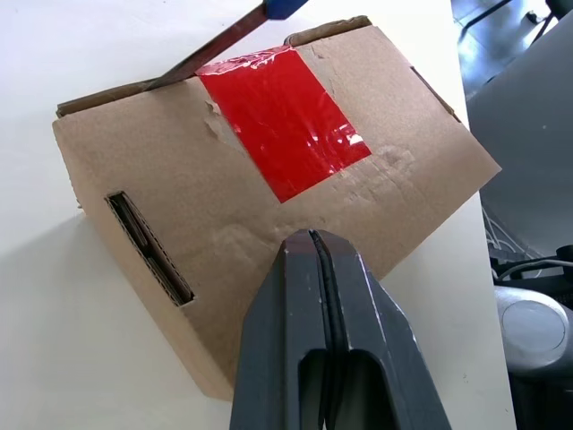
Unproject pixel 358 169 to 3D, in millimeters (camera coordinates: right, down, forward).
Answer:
(25, -16, 121)

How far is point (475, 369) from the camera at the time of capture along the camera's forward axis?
0.17 m

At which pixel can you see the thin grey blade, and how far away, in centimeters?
(210,53), 10.9 centimeters

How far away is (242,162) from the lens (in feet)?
0.34

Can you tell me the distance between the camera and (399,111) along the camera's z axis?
139 millimetres

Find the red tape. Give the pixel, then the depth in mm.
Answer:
(282, 121), 116 mm

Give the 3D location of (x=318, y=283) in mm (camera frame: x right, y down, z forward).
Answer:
(6, 13, 66)

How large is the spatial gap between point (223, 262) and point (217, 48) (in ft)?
0.22

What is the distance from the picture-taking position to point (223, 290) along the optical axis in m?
0.09

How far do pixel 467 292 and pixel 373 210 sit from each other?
10.9cm

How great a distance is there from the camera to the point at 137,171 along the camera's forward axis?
0.10 metres

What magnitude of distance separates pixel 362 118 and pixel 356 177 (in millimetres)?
26

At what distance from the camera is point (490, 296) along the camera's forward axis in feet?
0.64

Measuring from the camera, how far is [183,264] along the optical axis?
0.09 meters

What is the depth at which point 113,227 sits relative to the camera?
0.335 ft

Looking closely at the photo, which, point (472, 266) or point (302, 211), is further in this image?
point (472, 266)

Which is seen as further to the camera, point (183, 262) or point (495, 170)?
point (495, 170)

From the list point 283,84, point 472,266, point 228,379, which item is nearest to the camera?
point 228,379
